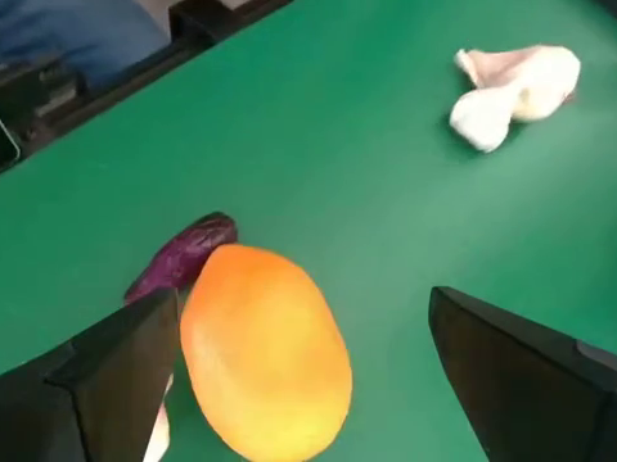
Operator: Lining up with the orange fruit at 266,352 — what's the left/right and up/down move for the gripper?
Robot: left 1.0 cm / down 2.6 cm
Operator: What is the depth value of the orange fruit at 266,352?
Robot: 13.2 cm
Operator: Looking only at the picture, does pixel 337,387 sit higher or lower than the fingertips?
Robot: lower
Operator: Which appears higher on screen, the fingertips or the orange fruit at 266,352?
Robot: the fingertips
